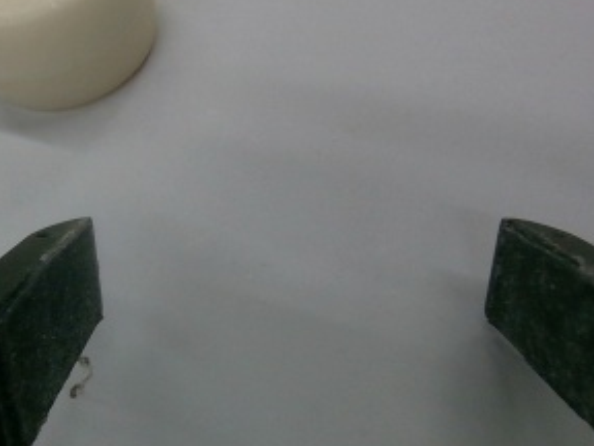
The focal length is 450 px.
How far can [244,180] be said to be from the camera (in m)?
0.124

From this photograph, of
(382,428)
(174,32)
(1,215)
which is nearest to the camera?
(382,428)

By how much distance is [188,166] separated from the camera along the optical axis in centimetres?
12.6

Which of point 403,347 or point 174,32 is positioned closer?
point 403,347

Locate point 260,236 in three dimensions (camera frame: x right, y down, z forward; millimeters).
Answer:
(-10, 3, 117)

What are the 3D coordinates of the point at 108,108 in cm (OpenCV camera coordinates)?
(-6.0, -3.6, 13.7)

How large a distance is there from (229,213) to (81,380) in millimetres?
55

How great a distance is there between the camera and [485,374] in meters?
0.102

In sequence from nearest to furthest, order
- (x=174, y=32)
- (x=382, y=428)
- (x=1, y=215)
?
1. (x=382, y=428)
2. (x=1, y=215)
3. (x=174, y=32)

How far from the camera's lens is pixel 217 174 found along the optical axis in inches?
4.93

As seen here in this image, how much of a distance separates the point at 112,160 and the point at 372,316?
0.085 metres

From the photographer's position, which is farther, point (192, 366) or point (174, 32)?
point (174, 32)

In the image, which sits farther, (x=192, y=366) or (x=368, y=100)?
(x=368, y=100)

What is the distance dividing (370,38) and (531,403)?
111 millimetres

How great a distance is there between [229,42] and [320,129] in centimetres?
4.7

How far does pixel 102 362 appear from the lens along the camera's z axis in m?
0.104

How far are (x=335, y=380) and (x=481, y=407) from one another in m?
0.031

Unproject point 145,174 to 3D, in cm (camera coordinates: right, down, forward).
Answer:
(-4.4, -1.4, 12.6)

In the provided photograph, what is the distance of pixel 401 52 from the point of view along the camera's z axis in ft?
0.467

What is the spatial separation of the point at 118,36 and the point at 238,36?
40 mm

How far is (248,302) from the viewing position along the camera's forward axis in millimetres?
109

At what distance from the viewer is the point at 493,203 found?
0.120 meters

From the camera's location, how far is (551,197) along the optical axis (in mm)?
120
